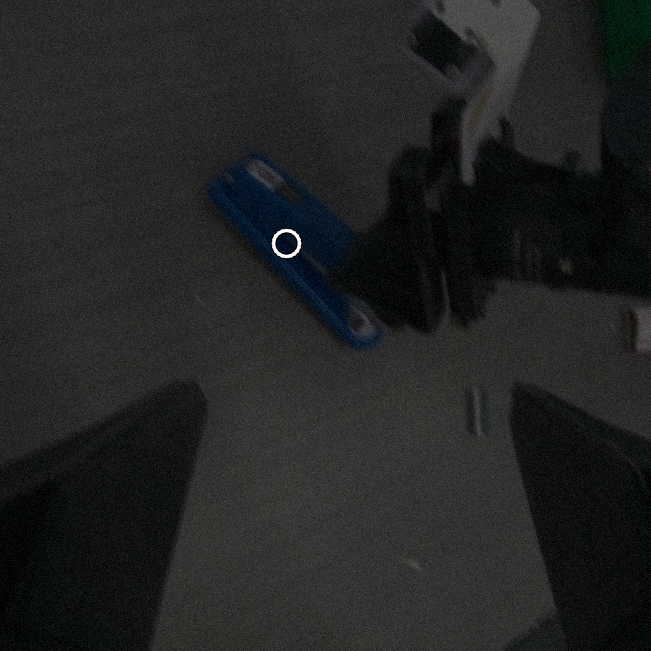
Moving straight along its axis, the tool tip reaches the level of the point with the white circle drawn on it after seven inches.
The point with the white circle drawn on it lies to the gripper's left.
